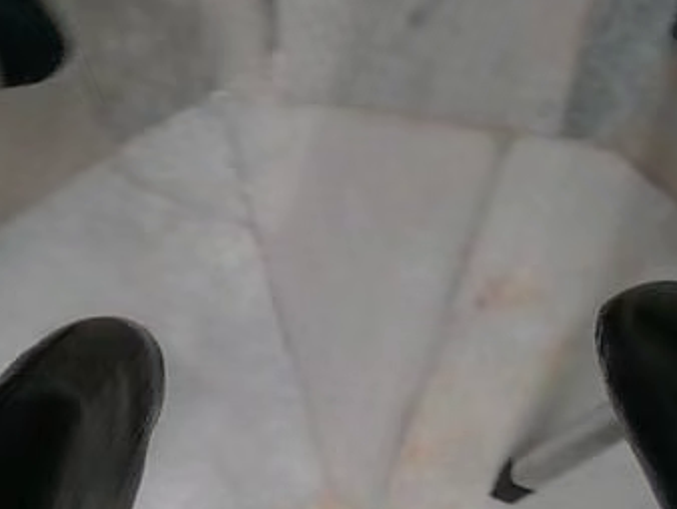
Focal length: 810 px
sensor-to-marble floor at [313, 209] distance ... 24 in.
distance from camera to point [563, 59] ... 25 in.
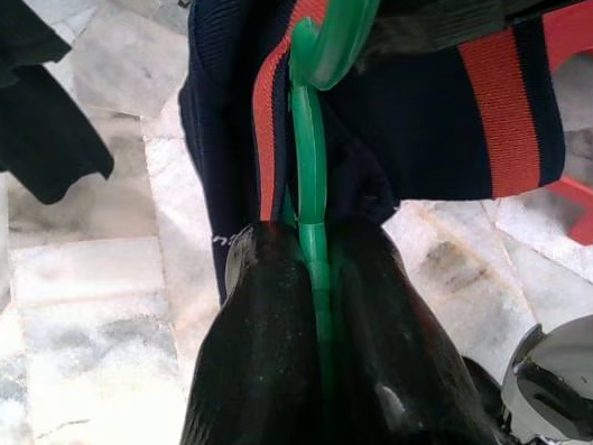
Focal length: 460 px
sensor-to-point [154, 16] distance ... 41 in.
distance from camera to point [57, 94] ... 25 in.
